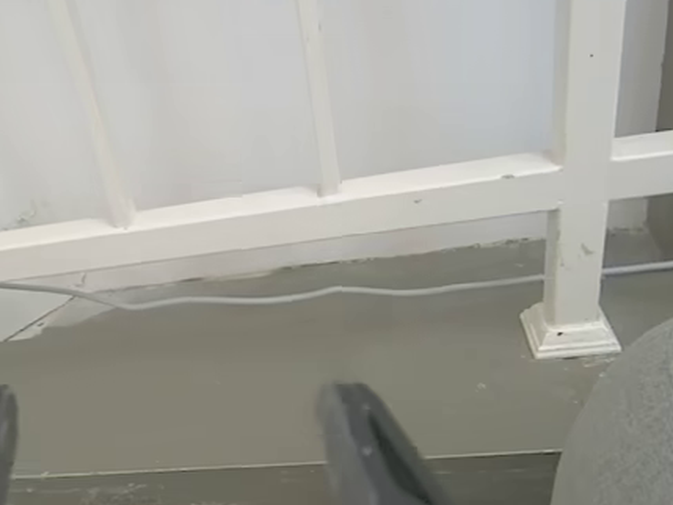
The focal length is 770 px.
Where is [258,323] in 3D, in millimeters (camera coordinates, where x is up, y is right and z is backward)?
(-78, -85, -855)

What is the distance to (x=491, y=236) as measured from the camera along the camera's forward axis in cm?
94.2

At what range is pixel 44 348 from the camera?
0.870 meters

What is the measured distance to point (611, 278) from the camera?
0.863 meters

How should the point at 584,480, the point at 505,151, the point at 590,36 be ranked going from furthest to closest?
the point at 505,151 → the point at 590,36 → the point at 584,480

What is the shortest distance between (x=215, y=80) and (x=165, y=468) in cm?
45.0

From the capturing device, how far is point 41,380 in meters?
0.812

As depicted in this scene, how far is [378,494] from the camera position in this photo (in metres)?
0.087

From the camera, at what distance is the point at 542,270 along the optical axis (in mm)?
886

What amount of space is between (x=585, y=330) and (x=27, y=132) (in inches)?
25.61

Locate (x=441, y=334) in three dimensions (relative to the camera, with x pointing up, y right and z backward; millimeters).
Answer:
(-83, 101, -803)

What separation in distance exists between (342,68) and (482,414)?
411 mm

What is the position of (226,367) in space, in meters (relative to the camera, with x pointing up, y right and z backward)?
(-0.119, -0.112, -0.795)

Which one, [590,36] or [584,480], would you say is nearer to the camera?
[584,480]

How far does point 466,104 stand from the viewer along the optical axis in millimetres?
920

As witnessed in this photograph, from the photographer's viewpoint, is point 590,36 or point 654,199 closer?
point 590,36

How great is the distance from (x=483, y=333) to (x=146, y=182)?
435 mm

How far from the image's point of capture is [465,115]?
0.925 m

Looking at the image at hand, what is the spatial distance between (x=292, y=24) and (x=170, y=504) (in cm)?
52.1

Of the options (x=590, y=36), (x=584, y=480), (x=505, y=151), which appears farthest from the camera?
(x=505, y=151)

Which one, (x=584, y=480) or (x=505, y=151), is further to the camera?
(x=505, y=151)

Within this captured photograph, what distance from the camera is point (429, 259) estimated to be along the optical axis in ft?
3.050

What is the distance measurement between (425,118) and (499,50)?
0.098 m
